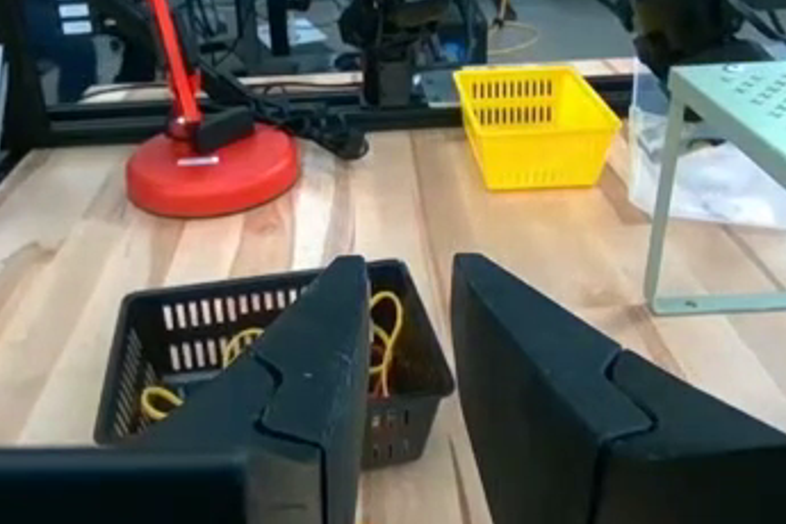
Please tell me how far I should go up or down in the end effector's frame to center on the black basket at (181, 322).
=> Target offset 16.4 cm down.
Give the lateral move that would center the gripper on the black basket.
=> Something like 10.4 cm to the left.
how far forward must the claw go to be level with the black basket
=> 25.5 cm.
